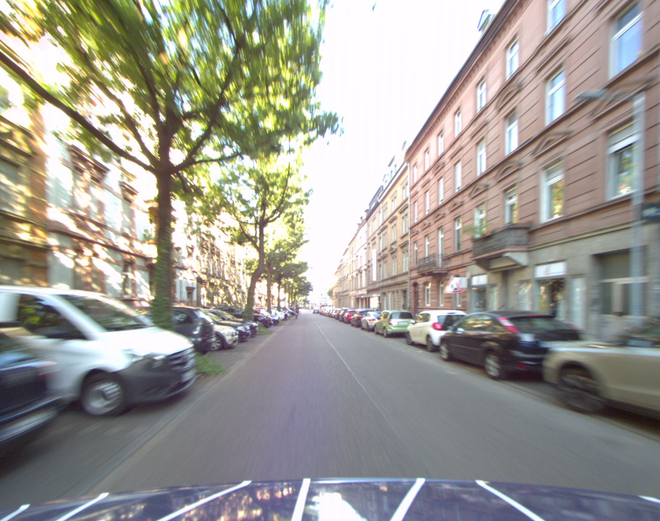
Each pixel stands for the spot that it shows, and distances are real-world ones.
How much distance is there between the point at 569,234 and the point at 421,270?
1287 centimetres

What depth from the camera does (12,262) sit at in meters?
11.5

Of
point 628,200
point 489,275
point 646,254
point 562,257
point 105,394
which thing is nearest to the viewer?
point 105,394

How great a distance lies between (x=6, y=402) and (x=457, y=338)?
9040 mm

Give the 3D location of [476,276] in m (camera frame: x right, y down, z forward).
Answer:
(8.02, 1.04, 19.40)

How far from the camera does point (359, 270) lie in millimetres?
58334

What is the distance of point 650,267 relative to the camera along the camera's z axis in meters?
9.97

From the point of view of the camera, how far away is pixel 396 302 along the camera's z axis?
3573 centimetres

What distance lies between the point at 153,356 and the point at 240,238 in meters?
17.0

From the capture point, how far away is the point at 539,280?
1428 centimetres

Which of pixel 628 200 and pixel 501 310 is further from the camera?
pixel 501 310

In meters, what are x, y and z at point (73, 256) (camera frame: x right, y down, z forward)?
(-11.41, -0.13, 14.34)

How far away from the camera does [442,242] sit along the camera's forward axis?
2546cm

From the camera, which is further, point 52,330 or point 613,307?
point 613,307

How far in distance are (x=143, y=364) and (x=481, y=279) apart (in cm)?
1813

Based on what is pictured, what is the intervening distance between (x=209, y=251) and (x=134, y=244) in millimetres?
15760

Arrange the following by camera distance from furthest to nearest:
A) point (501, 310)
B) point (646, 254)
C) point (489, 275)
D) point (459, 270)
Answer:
point (459, 270)
point (489, 275)
point (501, 310)
point (646, 254)

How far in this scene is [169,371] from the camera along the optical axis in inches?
192

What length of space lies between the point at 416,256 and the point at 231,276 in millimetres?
25927

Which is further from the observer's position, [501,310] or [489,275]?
[489,275]

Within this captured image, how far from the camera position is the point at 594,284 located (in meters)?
11.8

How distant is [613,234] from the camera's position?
11.1 metres

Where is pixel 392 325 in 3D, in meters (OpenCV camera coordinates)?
(3.15, 3.45, 17.25)
